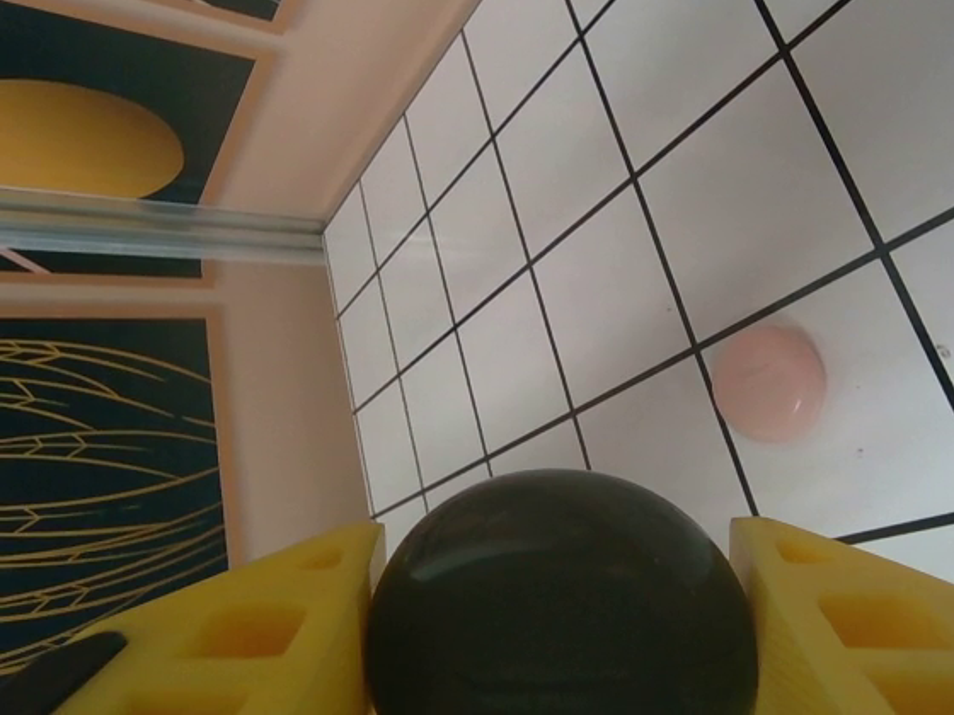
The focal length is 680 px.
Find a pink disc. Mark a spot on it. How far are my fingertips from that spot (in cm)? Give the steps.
Where the fingertips would meet: pixel (559, 561), depth ≈ 9.3 cm
Pink disc: pixel (770, 373), depth ≈ 27.9 cm
Ahead = object depth - fingertip depth = 27.9 - 9.3 = 18.6 cm
Right of the fingertips ≈ 9.2 cm
Down from the fingertips ≈ -0.9 cm
Distance = √(ahead² + right² + down²) = √(18.6² + 9.2² + (-0.9)²) = 20.8 cm
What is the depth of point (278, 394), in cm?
68.1
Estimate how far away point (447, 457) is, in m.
0.513
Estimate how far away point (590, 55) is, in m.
0.392
